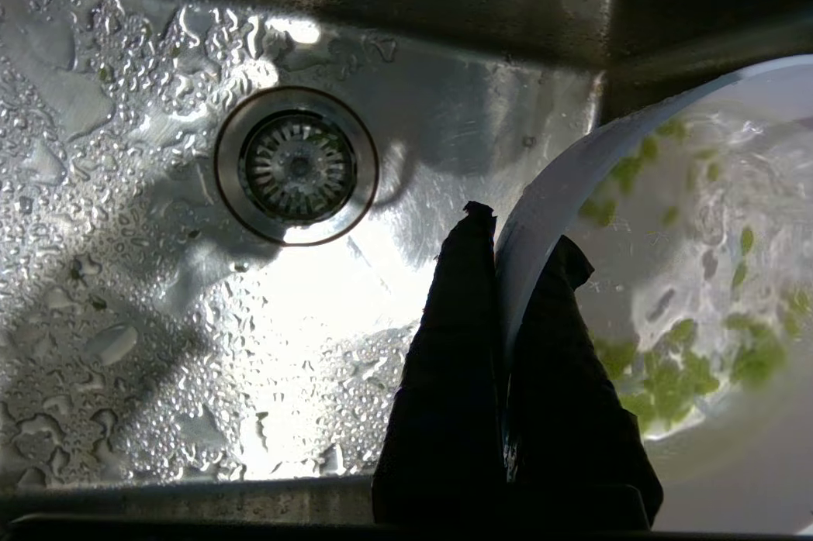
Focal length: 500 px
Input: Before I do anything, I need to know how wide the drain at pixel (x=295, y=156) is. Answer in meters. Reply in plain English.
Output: About 0.119m.
